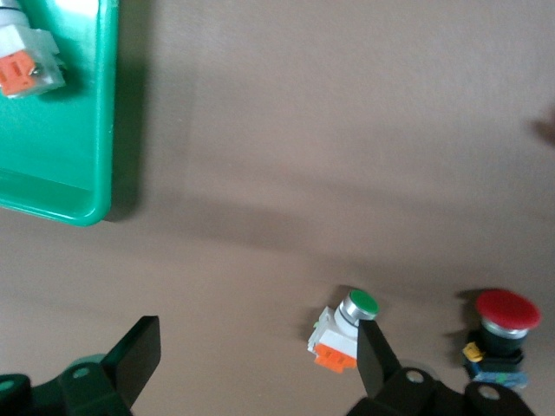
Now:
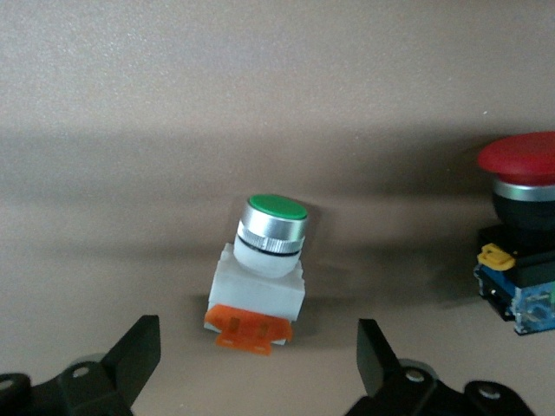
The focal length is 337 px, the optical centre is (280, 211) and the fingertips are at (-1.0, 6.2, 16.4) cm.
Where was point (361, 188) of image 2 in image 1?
[413, 297]
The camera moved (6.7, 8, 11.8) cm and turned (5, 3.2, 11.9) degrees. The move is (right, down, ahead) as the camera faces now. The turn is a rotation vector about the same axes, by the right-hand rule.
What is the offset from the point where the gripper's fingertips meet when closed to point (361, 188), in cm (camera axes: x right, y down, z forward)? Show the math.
In image 1: (413, 297)
Lens distortion: small
Corrected for the turn = (413, 297) rotated by (-5, -3.2, -11.9) degrees = (412, 299)
Parallax in y = 299 − 188 = 111 px
Pixels from centre = 299 − 211 = 88 px
Depth = (focal length × move down − pixels from centre × move ahead) ÷ parallax = (337 × 8 − 88 × 11.8) ÷ 111 = (2696 − 1038.4) ÷ 111 = 1657.6 ÷ 111 = 14.9 cm
Right of the camera = (x − centre x) × depth ÷ focal length = (361 − 280) × 14.9 ÷ 337 = 3.6 cm
Down from the camera = (y − centre y) × depth ÷ focal length = (188 − 211) × 14.9 ÷ 337 = -1.0 cm
Offset = (right, down, depth) − fingertips = (3.6, -1.0, 14.9) − (-1.0, 6.2, 16.4) = (4.6, -7.2, -1.5) cm
Between the fingers? no
